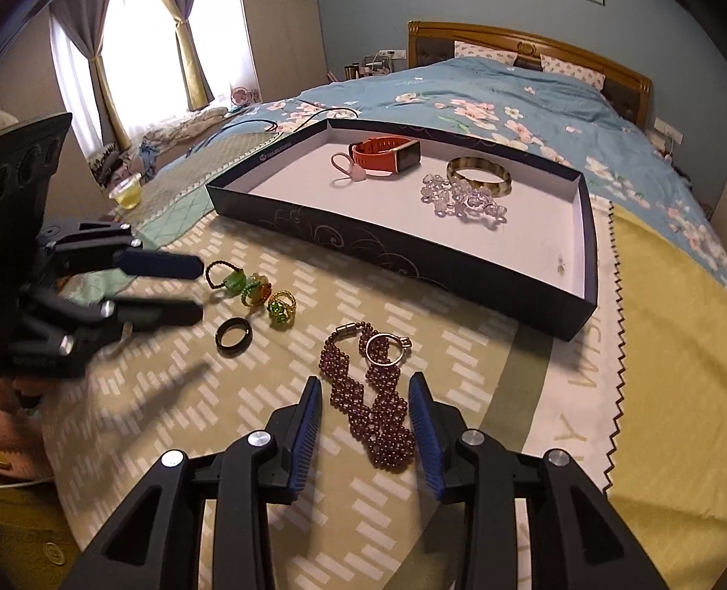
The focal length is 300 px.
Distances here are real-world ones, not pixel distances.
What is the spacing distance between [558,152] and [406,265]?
0.67 m

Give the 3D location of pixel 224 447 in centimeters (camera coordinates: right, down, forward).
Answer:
(-6.4, 6.9, 11.2)

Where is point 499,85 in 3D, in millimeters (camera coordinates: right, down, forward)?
(616, -969, 983)

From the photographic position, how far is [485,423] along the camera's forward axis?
111mm

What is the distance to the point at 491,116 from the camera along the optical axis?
58.6cm

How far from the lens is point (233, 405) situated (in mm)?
126

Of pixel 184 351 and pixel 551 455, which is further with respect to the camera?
pixel 184 351

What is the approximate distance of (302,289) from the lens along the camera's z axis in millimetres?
173

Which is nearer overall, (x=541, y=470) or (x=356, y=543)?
(x=541, y=470)

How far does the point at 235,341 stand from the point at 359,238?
0.09m

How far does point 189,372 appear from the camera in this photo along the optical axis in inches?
5.49

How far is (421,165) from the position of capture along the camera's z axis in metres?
0.27

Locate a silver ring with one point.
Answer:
(383, 349)

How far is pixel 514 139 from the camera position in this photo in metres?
0.49

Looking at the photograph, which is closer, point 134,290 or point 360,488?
point 360,488

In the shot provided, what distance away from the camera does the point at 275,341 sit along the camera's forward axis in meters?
0.15

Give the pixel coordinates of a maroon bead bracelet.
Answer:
(376, 397)

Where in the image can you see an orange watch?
[385,154]

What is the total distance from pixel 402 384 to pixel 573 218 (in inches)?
8.41

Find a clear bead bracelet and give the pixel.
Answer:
(462,201)

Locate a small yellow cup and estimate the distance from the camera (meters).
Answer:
(129, 193), 0.297 meters

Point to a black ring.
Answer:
[234, 337]

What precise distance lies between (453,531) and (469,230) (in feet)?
0.60
